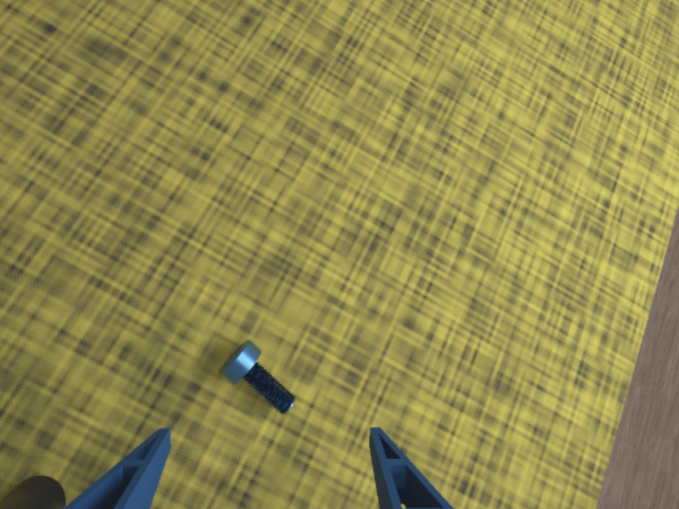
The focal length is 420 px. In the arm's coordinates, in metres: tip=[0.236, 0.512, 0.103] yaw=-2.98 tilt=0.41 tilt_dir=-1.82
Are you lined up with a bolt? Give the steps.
Bolt: at (256, 376)
Going straight down, the gripper lands at: (253, 379)
Error right in the image ~ 0.001 m
Error up in the image ~ 0.001 m
Image right, in the arm's axes = (cos(yaw), sin(yaw)) = (cos(-2.98), sin(-2.98)) = (-0.987, -0.161)
Image up, in the arm's axes = (-sin(yaw), cos(yaw)) = (0.161, -0.987)
Move = error right * image right + error up * image up = 0.001 * (-0.987, -0.161) + 0.001 * (0.161, -0.987) = (-0.001, -0.001) m
New position = tip + move = (0.236, 0.512) + (-0.001, -0.001) = (0.235, 0.511) m
Length of the move = sqrt((-0.001)**2 + (-0.001)**2) = 0.001 m
Lined up (within 0.02 m)? 0.001 < 0.02, so yes
